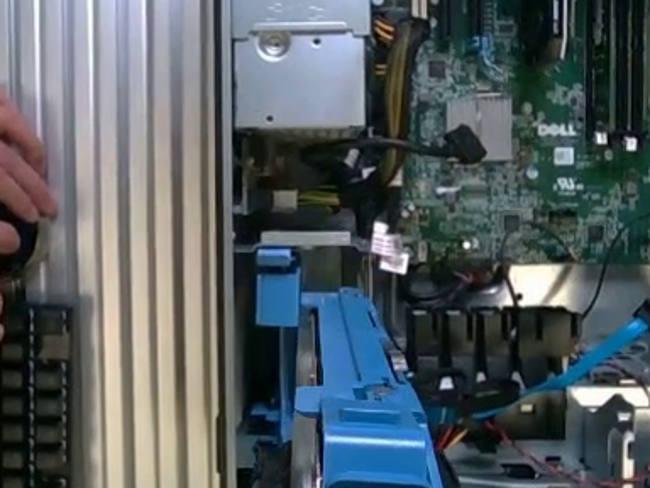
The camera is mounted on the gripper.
- Find the depth of the surface at [336, 168]. Use metres.
- 0.46 meters
- How far into the scene is the surface at [134, 92], counting from the camera, in metres?
- 0.48 meters
- How much larger is the depth of the surface at [97, 453] than that of the surface at [297, 251], in metres?
- 0.16 meters
- What's the depth of the surface at [146, 27] in this frame, in metres?
- 0.48 meters
